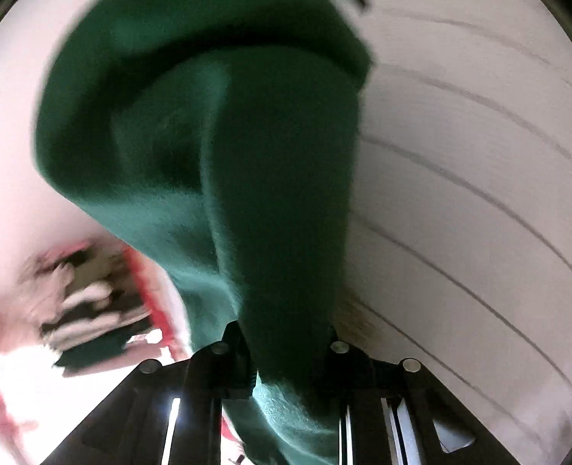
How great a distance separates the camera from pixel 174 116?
2.41 inches

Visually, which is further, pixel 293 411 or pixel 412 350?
pixel 412 350

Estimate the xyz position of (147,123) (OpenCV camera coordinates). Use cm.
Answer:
(-4.7, -3.8, 6.4)

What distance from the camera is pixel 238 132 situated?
0.172 ft

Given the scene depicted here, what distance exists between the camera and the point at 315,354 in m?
0.071

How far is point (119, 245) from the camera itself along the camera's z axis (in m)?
1.200

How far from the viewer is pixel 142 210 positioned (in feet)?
0.278

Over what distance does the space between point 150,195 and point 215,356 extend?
63 millimetres

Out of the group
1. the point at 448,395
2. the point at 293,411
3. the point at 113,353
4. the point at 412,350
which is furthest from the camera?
the point at 113,353

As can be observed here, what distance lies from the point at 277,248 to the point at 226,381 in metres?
0.047

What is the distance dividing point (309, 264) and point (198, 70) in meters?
0.065

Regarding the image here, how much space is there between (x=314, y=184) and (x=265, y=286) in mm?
31

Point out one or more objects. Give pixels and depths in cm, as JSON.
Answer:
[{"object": "green sweater", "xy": [273, 180], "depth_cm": 5.6}]

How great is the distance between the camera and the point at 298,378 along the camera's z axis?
70 mm

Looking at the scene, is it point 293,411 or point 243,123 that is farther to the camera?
point 293,411

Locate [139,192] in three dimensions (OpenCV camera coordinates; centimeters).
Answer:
(-5.7, -1.6, 7.8)

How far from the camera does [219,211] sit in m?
0.059

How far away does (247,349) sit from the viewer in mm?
76
